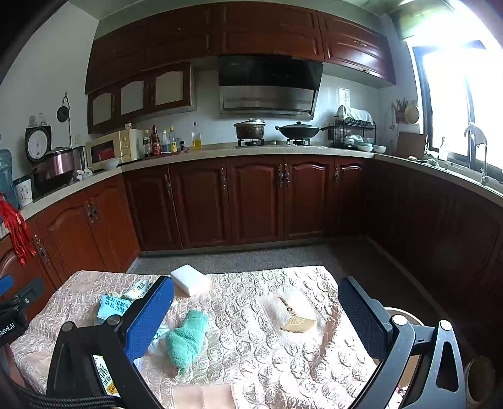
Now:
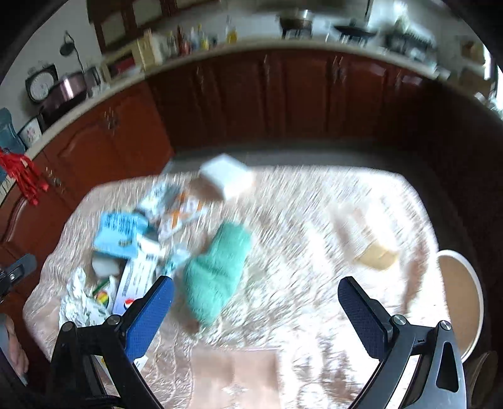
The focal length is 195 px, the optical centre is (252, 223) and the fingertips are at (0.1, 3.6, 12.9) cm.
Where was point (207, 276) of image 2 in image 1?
[182, 339]
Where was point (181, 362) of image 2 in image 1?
[165, 397]
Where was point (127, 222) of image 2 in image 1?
[120, 303]
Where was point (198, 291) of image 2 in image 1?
[177, 348]
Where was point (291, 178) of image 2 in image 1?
[235, 280]
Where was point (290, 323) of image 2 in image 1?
[238, 367]
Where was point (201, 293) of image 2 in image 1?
[178, 349]
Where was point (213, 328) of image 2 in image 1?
[187, 374]
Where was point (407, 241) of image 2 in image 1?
[323, 309]
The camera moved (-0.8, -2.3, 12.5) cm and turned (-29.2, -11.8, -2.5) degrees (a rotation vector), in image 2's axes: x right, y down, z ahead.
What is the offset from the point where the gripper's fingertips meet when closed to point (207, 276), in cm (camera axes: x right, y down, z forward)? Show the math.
Same point in image 1: (182, 339)
Lens distortion: too large to triangulate
Depth ≈ 19.3 cm
Right of the camera ≈ -4.7 cm
Down from the camera ≈ 5.5 cm
Offset = (right, down, depth) - fingertips = (-4.7, 5.5, 19.3) - (0.1, 3.6, 12.9) = (-4.8, 1.9, 6.4) cm
Would the fingertips close on that exact spot? no
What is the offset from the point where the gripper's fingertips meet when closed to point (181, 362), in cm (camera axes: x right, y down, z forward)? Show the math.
Same point in image 1: (165, 397)
Lens distortion: too large to triangulate
Depth ≈ 14.6 cm
Right of the camera ≈ -7.0 cm
Down from the camera ≈ 13.6 cm
Offset = (right, down, depth) - fingertips = (-7.0, 13.6, 14.6) - (0.1, 3.6, 12.9) = (-7.1, 10.0, 1.7) cm
Would the fingertips close on that exact spot? no
